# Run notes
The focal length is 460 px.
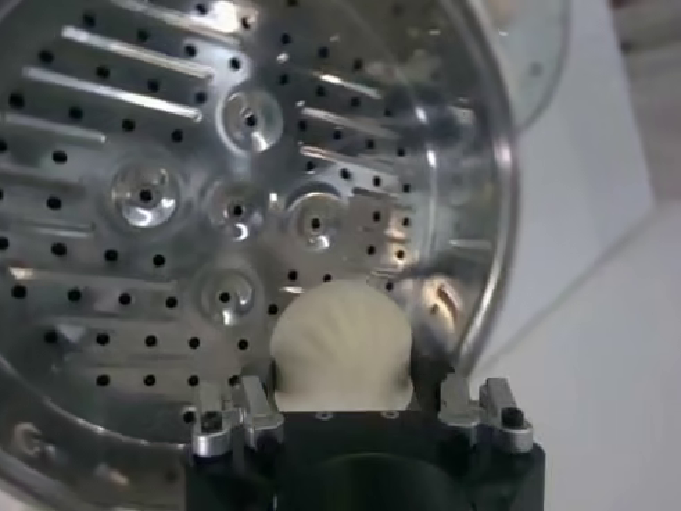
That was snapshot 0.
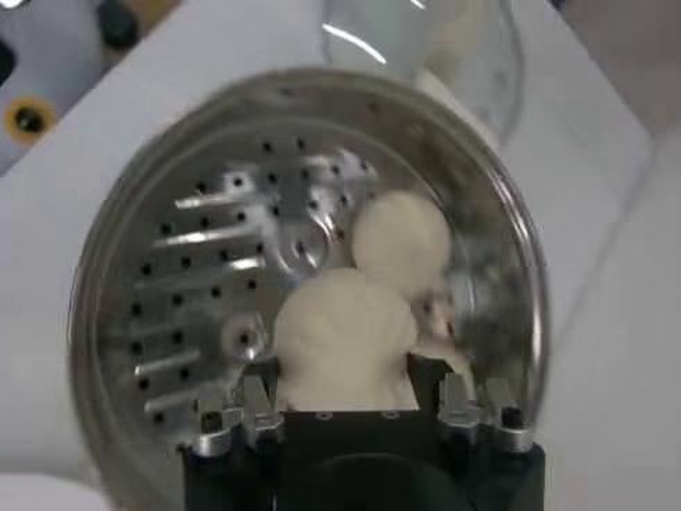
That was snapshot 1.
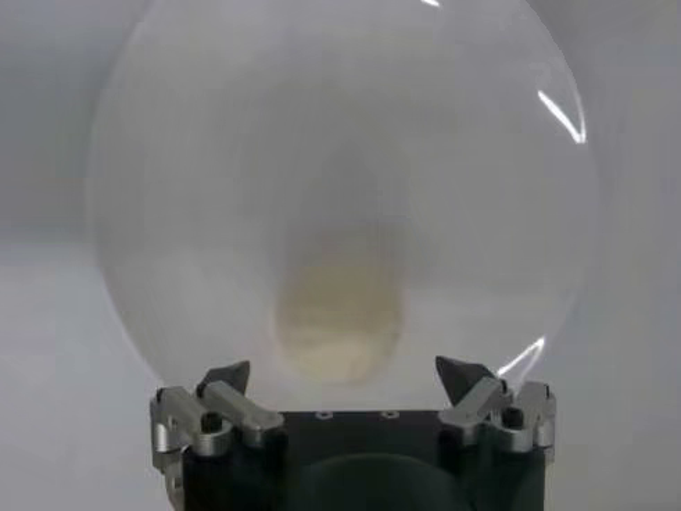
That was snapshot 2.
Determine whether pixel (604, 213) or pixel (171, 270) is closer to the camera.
pixel (171, 270)
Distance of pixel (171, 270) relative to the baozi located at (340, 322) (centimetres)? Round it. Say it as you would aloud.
eleven centimetres
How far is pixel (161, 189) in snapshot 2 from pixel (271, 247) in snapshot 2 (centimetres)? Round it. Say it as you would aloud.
seven centimetres
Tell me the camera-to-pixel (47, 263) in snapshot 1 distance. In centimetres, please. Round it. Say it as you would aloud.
thirty-nine centimetres
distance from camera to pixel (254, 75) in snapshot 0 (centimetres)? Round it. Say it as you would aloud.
twenty-eight centimetres
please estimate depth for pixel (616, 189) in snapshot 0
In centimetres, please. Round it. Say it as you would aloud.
sixty-seven centimetres
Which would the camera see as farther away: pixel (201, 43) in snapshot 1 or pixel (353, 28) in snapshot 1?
pixel (353, 28) in snapshot 1
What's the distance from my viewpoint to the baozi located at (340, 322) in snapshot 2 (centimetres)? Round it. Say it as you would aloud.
thirty centimetres
